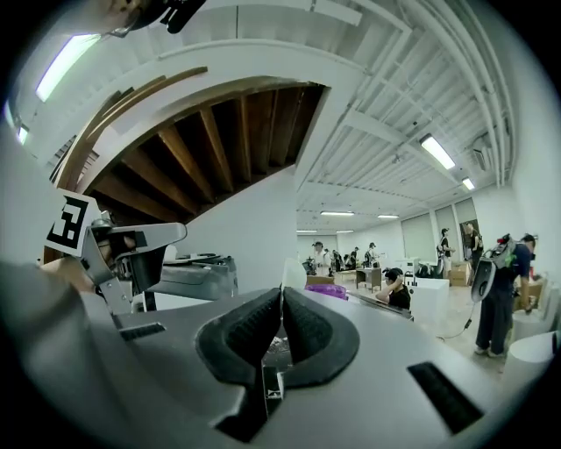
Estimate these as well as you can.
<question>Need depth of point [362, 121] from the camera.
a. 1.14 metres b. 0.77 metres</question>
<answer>a.</answer>
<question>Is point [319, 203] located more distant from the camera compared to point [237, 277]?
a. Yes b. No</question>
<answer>a.</answer>
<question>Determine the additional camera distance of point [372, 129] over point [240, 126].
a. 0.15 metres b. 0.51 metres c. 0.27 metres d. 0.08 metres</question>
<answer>c.</answer>
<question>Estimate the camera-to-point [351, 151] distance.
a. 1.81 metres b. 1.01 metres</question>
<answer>a.</answer>
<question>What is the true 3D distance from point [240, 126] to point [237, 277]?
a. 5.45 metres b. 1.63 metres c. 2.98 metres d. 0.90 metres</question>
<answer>b.</answer>
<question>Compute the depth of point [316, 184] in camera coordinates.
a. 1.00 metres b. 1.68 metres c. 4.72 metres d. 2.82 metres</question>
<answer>d.</answer>
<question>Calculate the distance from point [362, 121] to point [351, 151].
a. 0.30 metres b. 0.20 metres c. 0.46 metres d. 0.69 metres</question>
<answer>d.</answer>
